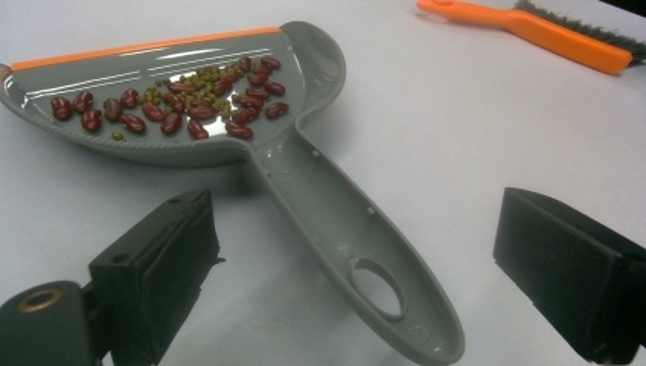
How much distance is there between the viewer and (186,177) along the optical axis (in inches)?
6.38

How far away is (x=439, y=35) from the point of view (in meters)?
0.31

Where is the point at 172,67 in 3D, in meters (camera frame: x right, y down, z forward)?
(-0.097, -0.074, 0.213)

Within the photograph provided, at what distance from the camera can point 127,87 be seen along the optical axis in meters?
0.20

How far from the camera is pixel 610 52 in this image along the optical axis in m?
0.30

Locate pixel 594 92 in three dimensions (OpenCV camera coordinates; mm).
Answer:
(233, -78, 281)

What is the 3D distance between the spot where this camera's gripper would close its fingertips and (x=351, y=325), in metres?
0.05

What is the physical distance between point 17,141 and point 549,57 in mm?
412

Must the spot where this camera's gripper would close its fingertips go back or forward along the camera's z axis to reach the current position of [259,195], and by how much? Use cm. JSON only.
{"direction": "forward", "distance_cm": 4.8}

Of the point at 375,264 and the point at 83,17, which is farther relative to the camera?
the point at 83,17

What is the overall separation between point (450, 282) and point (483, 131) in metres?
0.12

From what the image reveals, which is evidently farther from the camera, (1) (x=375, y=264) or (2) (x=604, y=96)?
(2) (x=604, y=96)

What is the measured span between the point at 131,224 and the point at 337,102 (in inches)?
5.56

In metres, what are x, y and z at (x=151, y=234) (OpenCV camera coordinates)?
(-0.036, 0.011, 0.068)

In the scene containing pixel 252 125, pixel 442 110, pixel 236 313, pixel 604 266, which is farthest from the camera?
pixel 442 110

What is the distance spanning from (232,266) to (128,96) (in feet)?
0.41

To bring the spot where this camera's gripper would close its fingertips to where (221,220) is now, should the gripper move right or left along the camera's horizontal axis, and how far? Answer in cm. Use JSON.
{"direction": "left", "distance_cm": 5.6}

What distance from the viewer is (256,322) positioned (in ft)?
0.40

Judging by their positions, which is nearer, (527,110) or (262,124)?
(262,124)

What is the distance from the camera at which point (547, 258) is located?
73 millimetres

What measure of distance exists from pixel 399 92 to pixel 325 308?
0.553ft

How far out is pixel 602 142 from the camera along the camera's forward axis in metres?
0.23

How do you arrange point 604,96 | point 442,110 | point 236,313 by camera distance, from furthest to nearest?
point 604,96 → point 442,110 → point 236,313

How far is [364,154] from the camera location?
0.627ft

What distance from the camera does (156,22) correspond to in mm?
261

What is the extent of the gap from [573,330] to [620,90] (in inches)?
12.82

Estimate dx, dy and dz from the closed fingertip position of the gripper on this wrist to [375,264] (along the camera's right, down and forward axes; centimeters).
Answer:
(1.1, 2.5, 1.8)
